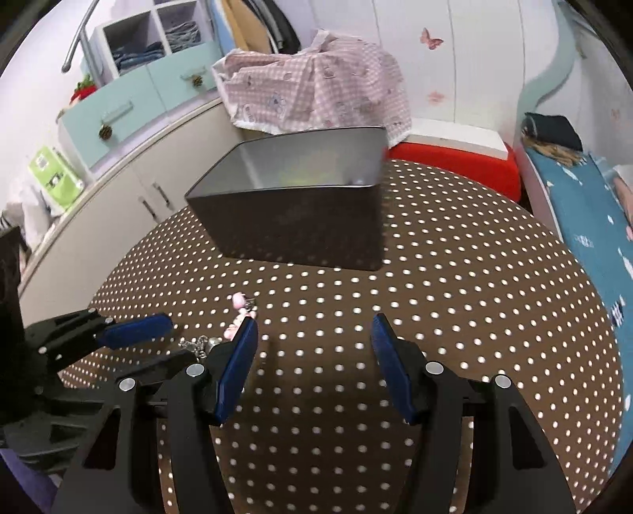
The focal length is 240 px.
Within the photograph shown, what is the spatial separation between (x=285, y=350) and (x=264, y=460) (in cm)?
7.0

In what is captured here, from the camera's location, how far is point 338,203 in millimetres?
129

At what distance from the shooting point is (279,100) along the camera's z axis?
69.2 centimetres

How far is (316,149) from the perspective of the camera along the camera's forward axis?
0.661ft

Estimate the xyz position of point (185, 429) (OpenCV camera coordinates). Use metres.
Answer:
(-0.033, 0.044, 0.048)

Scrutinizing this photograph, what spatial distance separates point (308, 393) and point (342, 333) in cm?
4.1

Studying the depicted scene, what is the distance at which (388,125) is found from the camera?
0.962m

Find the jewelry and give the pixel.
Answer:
(243, 312)

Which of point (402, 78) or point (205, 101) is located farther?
point (402, 78)

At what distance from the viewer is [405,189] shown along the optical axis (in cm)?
21.6

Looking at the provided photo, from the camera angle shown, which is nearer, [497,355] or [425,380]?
[425,380]

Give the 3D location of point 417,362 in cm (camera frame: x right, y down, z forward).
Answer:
(3.9, 3.6, 7.8)

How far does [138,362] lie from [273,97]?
85.5cm

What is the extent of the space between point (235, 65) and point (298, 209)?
3.317ft

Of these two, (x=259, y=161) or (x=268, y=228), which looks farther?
(x=259, y=161)

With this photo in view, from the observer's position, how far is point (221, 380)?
0.072m

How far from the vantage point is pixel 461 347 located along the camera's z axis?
116 mm

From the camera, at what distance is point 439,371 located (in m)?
0.070
